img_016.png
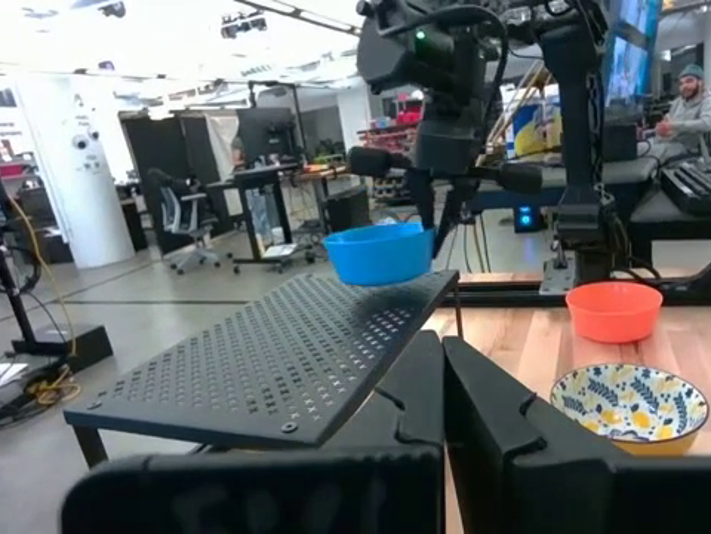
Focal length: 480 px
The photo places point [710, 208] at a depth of 0.67m.
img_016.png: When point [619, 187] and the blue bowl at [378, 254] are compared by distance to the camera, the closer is the blue bowl at [378, 254].
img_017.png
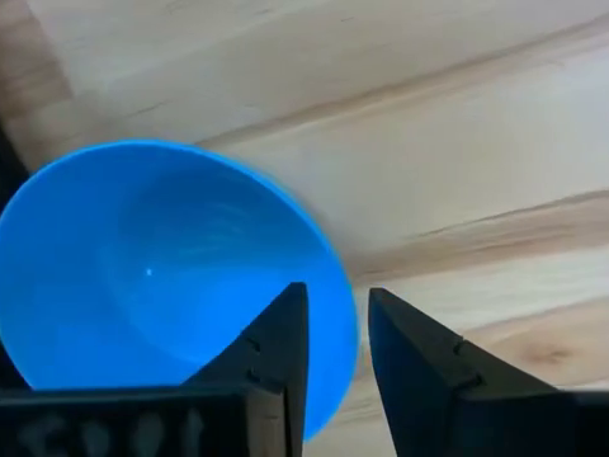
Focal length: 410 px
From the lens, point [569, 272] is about 0.15m away.
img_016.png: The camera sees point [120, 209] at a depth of 4.71m.
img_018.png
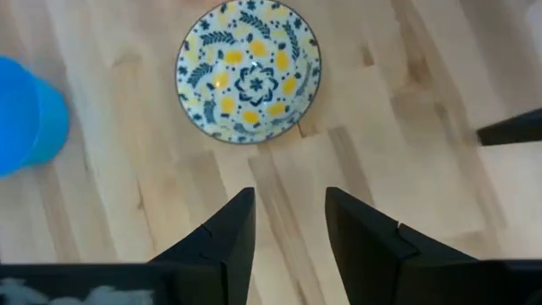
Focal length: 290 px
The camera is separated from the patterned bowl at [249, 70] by 0.28m.
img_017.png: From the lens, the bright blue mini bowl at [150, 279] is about 0.17m away.
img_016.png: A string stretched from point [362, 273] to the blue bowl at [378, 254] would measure 0.03m.
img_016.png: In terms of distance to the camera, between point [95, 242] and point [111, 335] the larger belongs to point [95, 242].
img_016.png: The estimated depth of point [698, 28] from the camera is 3.56m.
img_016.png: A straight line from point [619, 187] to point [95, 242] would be 4.68m long.
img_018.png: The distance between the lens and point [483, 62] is 0.26m.
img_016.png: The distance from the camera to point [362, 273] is 0.50m.
